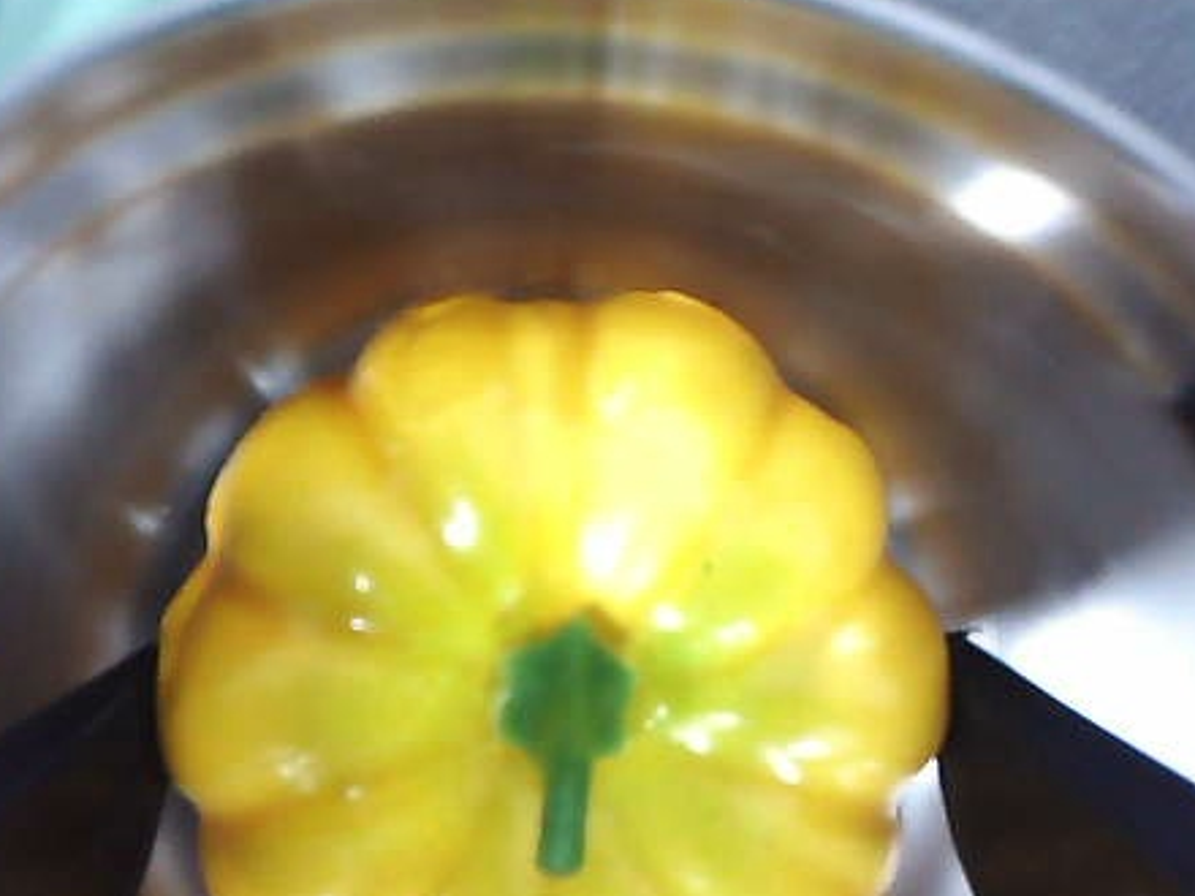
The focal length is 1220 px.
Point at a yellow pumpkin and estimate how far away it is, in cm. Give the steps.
Position in the image: (555, 642)
Edge pixels: (161, 669), (943, 669)
Size in the image = 943 - 161 = 782 px
Real size ≈ 6.6 cm
Distance from the camera = focal length * real size / size in the image = 1220 * 6.6 / 782 = 10.3 cm
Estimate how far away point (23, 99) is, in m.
0.099
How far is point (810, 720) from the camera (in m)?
0.099
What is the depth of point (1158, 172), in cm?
12.8
